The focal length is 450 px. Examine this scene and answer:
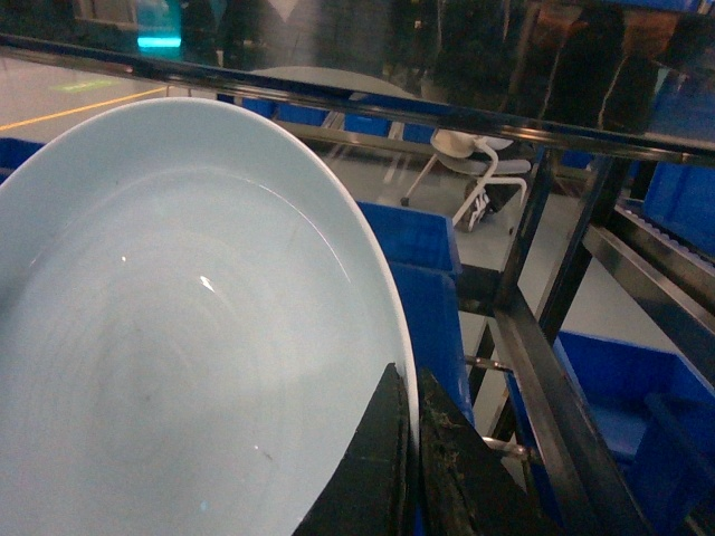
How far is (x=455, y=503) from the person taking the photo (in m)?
0.065

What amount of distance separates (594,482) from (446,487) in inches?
21.21

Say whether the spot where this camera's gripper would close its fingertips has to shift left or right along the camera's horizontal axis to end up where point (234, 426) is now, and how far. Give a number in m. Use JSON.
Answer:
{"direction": "left", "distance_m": 0.044}

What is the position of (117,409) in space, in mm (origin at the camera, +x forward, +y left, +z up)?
(133, 73, -39)

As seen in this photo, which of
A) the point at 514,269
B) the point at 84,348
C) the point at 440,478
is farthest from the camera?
the point at 514,269

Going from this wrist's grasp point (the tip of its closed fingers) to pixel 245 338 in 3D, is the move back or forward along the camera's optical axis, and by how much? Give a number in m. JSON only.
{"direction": "forward", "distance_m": 0.023}

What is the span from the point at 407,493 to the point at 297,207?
0.248ft

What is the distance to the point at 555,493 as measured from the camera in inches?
20.24

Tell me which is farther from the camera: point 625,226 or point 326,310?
point 625,226

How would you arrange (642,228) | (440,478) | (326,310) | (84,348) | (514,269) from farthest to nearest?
(514,269)
(642,228)
(84,348)
(326,310)
(440,478)

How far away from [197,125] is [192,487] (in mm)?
99

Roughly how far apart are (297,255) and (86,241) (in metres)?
0.077

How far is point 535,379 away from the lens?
726 millimetres

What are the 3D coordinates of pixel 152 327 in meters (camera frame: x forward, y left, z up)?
(0.134, 0.064, -0.015)

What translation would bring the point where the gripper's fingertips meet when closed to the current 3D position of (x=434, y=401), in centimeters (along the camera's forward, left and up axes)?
(-1.8, -0.4, 0.0)

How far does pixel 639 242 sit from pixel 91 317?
830 millimetres

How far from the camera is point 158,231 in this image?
0.459 feet

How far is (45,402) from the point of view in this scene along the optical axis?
0.138 meters

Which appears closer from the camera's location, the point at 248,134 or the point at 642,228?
the point at 248,134

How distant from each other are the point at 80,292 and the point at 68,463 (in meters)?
0.052

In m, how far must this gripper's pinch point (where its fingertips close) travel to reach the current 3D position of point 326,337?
0.024

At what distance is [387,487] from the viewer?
0.217 feet

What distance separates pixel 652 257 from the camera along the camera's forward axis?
0.705 metres

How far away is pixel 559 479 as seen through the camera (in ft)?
1.752

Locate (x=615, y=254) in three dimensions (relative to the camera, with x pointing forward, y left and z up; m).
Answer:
(0.746, -0.420, 0.040)

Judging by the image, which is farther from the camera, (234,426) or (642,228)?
(642,228)

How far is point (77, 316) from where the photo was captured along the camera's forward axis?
0.143m
